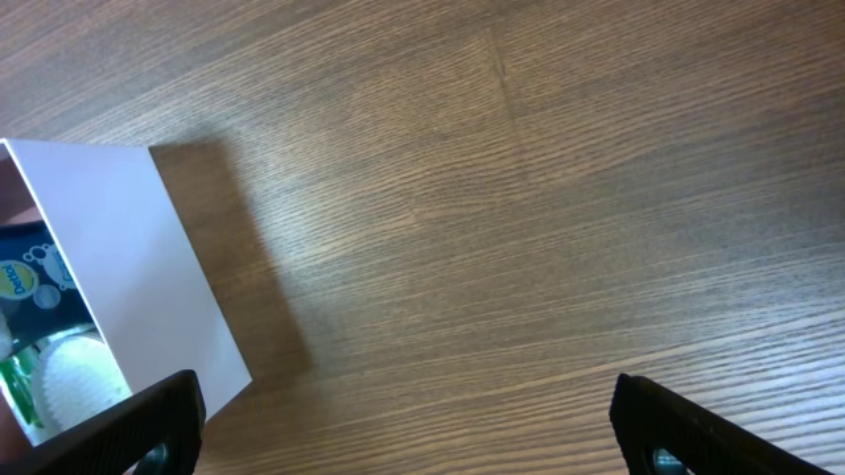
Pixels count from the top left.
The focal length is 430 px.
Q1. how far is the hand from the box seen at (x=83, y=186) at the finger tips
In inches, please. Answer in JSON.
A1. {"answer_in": 10.1}

